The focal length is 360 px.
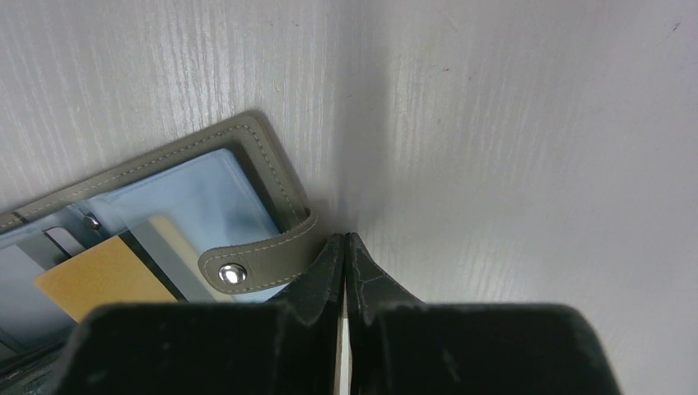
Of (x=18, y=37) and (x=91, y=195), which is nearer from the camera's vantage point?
(x=18, y=37)

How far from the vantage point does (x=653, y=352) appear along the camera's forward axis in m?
0.196

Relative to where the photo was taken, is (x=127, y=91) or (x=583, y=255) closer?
(x=127, y=91)

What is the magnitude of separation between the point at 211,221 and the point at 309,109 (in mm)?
57

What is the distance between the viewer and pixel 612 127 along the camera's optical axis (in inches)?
5.22

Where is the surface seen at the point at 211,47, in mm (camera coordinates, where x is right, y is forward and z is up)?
(-43, 113, 49)

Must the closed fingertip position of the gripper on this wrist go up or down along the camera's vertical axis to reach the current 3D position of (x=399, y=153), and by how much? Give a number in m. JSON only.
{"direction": "up", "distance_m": 0.034}

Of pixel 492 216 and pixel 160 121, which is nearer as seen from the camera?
pixel 160 121

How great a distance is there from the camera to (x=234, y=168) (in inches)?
5.06

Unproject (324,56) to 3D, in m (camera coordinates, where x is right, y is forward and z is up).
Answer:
(-0.007, 0.116, 0.047)

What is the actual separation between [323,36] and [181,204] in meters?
0.079

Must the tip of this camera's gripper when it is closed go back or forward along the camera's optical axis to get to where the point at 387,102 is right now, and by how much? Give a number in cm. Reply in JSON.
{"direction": "back", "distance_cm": 2.5}

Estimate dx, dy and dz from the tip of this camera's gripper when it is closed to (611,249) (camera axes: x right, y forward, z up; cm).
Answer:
(12.2, 1.0, -0.6)

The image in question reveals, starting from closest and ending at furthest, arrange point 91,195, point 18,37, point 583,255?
1. point 18,37
2. point 91,195
3. point 583,255

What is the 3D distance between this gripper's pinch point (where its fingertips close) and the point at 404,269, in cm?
3.3

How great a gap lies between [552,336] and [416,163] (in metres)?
0.107

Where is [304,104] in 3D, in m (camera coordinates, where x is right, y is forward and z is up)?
(-0.015, 0.123, 0.033)

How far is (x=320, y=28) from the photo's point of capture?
0.112 meters

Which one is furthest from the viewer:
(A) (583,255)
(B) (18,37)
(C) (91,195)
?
(A) (583,255)

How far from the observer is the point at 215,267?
0.139m

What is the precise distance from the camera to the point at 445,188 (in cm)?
14.1

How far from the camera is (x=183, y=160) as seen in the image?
128mm

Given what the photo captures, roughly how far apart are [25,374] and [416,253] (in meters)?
0.167

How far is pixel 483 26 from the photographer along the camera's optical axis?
0.114 metres

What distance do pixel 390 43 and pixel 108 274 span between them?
13.6 cm

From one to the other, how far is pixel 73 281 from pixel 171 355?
141mm

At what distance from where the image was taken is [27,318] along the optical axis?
0.491ft
